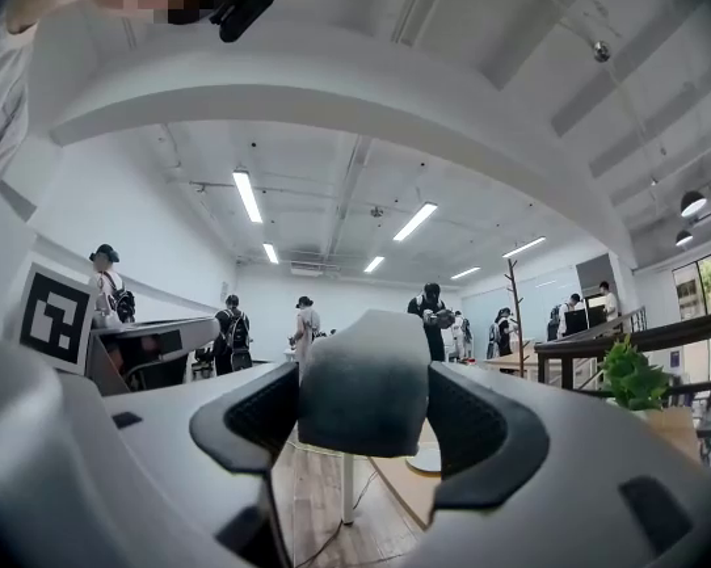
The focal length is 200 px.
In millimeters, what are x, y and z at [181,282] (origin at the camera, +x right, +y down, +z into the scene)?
(-3702, 35, 3473)

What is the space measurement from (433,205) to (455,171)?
1125 mm

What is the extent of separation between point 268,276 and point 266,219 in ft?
8.616

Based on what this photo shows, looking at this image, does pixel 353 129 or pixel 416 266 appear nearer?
pixel 353 129

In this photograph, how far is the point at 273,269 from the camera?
21.157 ft

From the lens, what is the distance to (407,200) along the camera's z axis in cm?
382.1

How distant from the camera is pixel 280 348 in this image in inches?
238.77

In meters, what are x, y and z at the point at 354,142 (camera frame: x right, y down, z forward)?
(-0.018, -1.963, 2.366)

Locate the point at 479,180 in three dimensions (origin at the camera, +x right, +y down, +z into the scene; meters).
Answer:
(2.340, -1.924, 3.066)

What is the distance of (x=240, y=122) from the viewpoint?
1924 millimetres

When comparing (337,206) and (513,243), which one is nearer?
(337,206)

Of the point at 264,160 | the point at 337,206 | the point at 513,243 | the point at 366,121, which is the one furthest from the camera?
the point at 513,243

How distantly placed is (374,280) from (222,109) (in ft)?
20.944

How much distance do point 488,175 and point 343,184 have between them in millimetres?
2469

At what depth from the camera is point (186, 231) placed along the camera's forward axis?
339.2 cm

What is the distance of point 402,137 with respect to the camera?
954mm

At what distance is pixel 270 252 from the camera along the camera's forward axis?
4607 millimetres

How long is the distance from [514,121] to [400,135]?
1.654m

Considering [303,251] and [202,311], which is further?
[303,251]

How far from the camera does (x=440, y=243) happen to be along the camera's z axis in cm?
564.2

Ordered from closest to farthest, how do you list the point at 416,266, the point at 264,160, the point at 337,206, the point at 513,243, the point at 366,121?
the point at 366,121, the point at 264,160, the point at 337,206, the point at 513,243, the point at 416,266

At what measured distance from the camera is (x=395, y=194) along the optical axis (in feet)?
12.090

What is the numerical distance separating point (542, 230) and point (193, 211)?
359.88 inches
